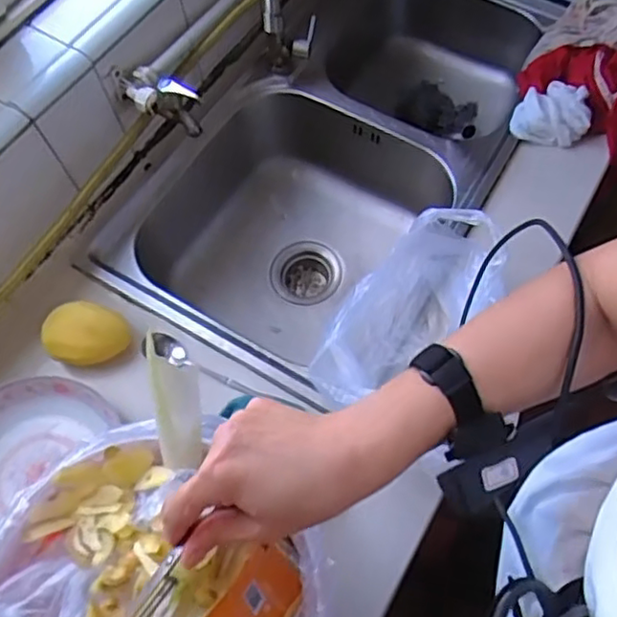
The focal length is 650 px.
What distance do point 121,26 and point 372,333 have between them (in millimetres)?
466

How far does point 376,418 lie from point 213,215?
0.649 m

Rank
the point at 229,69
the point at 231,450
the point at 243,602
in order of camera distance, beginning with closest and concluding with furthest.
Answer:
the point at 231,450 < the point at 243,602 < the point at 229,69

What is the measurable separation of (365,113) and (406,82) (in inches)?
10.60

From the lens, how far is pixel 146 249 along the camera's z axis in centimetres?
95.2

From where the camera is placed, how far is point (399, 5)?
1070 millimetres

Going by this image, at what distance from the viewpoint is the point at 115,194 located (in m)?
0.852

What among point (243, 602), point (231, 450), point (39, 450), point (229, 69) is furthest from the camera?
point (229, 69)

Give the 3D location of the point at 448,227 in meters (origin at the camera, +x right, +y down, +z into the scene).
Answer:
(0.164, -0.095, 0.742)

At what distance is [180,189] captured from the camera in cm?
96.0

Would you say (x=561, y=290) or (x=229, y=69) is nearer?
(x=561, y=290)

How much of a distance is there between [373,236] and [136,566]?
65.6 cm

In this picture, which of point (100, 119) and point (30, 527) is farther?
point (100, 119)

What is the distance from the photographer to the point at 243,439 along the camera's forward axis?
396 millimetres

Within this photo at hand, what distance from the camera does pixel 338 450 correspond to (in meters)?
0.395

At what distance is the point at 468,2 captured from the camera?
101.7cm

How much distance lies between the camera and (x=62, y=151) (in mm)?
777

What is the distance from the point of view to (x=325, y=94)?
0.909 m

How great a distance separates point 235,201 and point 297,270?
0.495 ft

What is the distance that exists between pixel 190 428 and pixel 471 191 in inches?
20.30

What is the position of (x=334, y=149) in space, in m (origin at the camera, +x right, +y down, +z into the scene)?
(0.039, -0.238, 0.954)

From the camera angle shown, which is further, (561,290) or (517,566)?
(517,566)

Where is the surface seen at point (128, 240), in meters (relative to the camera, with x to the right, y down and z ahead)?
(-0.228, -0.088, 0.840)
